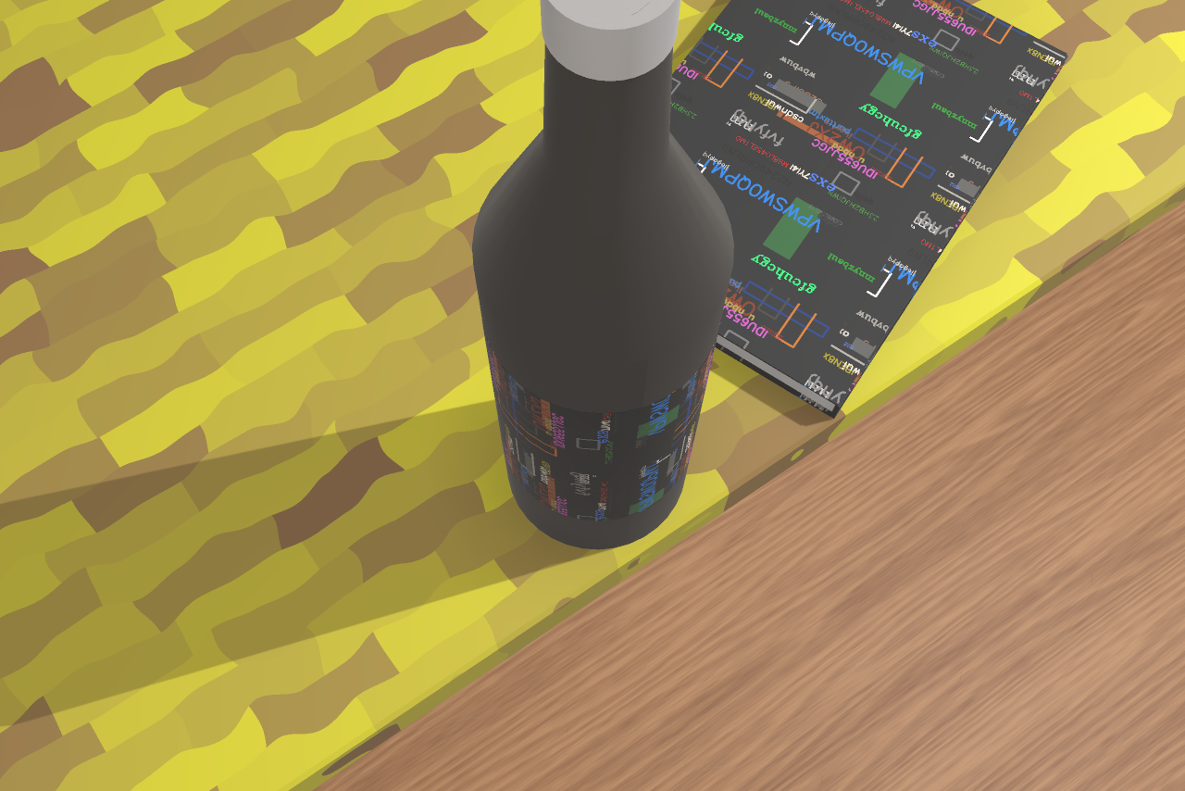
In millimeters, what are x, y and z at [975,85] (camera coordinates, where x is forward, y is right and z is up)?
(603, 180, 145)

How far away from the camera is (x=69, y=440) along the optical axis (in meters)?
0.547

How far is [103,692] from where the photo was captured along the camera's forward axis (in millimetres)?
506

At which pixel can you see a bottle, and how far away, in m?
(602, 282), 0.338 m

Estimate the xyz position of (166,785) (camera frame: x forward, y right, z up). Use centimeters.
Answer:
(49.2, -16.3, -14.9)

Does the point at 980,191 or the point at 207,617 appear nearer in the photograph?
the point at 207,617

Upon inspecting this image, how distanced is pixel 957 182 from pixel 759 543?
90.2 cm

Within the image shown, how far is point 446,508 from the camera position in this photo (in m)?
0.536

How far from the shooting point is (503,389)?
41.8 centimetres

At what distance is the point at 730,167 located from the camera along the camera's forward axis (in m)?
0.585

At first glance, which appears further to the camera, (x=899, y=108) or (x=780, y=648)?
(x=780, y=648)

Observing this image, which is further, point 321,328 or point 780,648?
point 780,648

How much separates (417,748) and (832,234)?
3.107 feet

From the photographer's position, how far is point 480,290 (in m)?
0.369

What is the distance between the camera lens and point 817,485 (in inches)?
57.96

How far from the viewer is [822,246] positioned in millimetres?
569

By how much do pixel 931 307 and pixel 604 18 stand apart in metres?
0.348

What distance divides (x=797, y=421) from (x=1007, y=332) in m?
1.082
